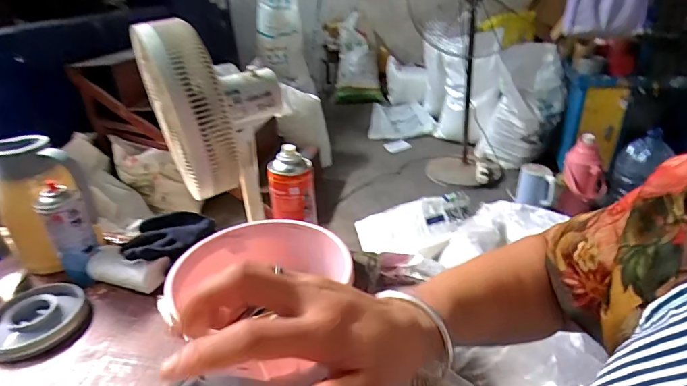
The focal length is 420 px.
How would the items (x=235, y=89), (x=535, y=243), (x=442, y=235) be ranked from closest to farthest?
(x=535, y=243), (x=235, y=89), (x=442, y=235)

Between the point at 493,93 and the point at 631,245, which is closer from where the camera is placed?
the point at 631,245

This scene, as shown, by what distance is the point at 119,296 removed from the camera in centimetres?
70.1

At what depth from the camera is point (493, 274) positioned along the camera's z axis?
1.156 ft

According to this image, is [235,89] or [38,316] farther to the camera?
[235,89]

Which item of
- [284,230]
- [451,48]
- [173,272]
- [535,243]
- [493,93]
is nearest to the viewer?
[535,243]

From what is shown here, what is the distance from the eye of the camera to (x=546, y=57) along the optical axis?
7.583 feet

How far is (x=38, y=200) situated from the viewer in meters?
0.671

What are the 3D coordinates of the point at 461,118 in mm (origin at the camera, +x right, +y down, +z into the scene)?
(727, -461, 2622)

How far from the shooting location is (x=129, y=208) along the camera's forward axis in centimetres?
206.0

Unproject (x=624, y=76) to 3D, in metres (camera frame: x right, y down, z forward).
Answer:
(1.299, -0.538, 1.962)

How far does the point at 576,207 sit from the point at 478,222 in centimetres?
120.8

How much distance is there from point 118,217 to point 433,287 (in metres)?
1.997

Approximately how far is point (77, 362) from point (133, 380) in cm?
10.2

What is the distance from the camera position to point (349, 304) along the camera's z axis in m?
0.254

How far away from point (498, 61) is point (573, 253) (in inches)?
84.55

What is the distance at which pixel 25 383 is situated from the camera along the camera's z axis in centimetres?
56.2

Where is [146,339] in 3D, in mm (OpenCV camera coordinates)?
(-285, 211, 612)

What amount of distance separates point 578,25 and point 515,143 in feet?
2.188

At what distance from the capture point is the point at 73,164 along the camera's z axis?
2.384 feet

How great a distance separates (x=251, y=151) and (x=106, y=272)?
1.446ft

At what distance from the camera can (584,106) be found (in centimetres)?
211.6

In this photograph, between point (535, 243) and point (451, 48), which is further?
point (451, 48)
